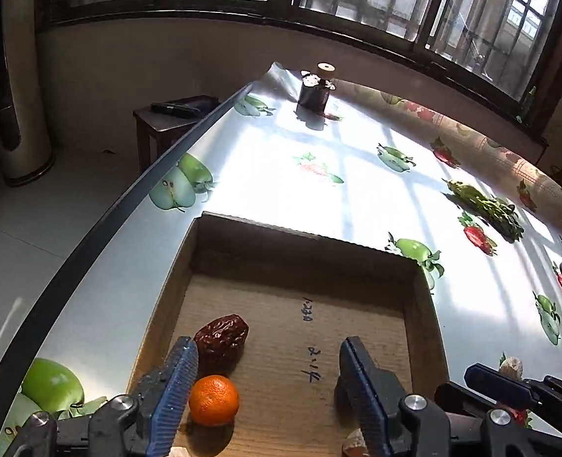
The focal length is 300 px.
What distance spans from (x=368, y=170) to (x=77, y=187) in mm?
1512

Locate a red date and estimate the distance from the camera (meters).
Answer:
(221,340), 0.179 meters

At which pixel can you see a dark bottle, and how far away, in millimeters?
[314,93], 538 millimeters

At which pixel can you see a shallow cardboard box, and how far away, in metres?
(421, 320), 0.225 metres

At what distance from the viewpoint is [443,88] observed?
3.382ft

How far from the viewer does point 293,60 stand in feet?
3.605

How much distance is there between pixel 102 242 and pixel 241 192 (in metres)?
0.159

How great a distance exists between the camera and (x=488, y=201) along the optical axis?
0.430 m

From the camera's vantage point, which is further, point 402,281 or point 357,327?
point 402,281

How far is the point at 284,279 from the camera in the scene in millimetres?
250

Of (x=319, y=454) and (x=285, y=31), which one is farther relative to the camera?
(x=285, y=31)

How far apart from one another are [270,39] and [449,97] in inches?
29.93

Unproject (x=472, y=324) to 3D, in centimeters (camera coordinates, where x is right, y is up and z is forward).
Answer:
(20.3, -9.4, 26.2)

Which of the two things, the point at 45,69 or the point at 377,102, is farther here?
the point at 45,69

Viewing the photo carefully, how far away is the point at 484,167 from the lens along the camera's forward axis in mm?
575

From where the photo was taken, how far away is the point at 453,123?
57.2 centimetres

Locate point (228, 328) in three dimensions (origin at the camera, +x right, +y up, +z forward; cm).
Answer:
(-3.4, -6.4, 18.7)

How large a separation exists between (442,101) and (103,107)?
1622 mm

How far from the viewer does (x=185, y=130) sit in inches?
39.25

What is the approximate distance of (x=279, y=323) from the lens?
0.721 ft
